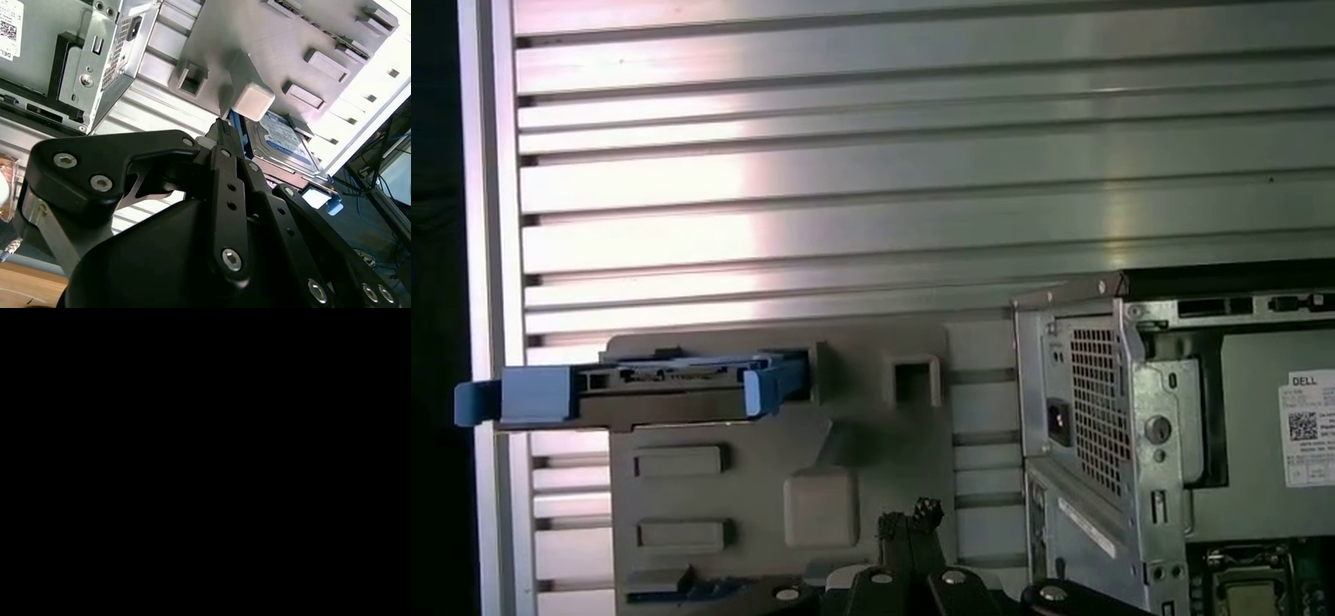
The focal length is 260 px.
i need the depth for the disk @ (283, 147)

Approximately 0.271 metres

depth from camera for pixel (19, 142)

Approximately 0.403 metres

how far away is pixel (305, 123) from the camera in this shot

Approximately 0.367 metres

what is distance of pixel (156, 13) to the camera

Approximately 0.295 metres

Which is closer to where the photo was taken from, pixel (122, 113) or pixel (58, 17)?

Pixel (58, 17)

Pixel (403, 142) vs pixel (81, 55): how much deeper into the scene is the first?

Approximately 1.032 metres

